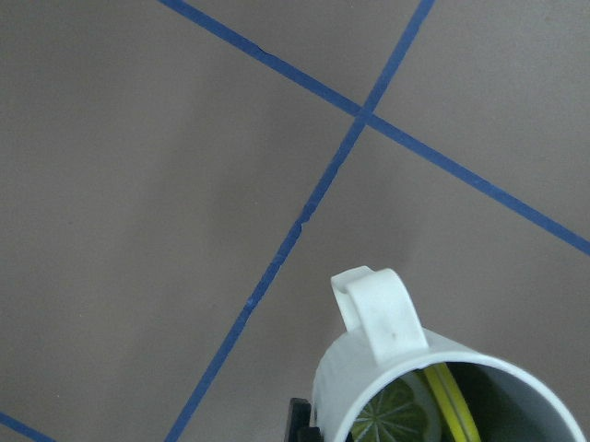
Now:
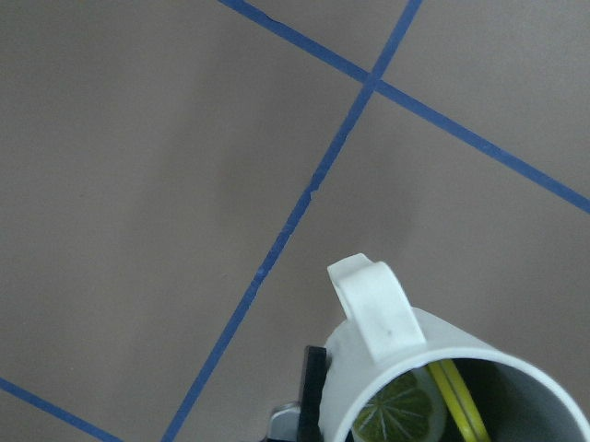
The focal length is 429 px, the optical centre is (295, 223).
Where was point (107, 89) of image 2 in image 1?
[99, 118]
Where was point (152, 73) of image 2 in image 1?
[145, 103]
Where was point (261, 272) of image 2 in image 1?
[251, 302]
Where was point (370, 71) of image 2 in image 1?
[362, 105]
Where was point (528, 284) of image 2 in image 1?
[517, 318]
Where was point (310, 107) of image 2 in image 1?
[302, 139]
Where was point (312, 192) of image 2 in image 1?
[303, 224]
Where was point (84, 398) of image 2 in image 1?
[71, 424]
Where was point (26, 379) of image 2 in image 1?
[13, 405]
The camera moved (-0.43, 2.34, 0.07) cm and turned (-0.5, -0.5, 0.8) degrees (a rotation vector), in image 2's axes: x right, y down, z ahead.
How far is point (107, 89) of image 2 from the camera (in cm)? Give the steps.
In image 1: (99, 118)
Lens distortion: small
With the camera's turn undone = (99, 118) rotated by (0.5, 0.5, -0.8) degrees = (102, 117)
Parallax in y = 117 − 89 = 28 px
Pixels from centre = 117 − 223 = -106 px
Depth = (focal length × move down − pixels from centre × move ahead) / parallax = (429 × 2.34 − (-106) × 0.07) / 28 = (1003.86 − (-7.42)) / 28 = 1011.28 / 28 = 36.1 cm
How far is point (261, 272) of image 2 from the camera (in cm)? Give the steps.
In image 1: (251, 302)
Lens distortion: small
With the camera's turn undone = (251, 302) rotated by (0.5, 0.5, -0.8) degrees = (256, 299)
Parallax in y = 299 − 272 = 27 px
Pixels from centre = 299 − 223 = 76 px
Depth = (focal length × move down − pixels from centre × move ahead) / parallax = (429 × 2.34 − 76 × 0.07) / 27 = (1003.86 − 5.32) / 27 = 998.54 / 27 = 37.0 cm
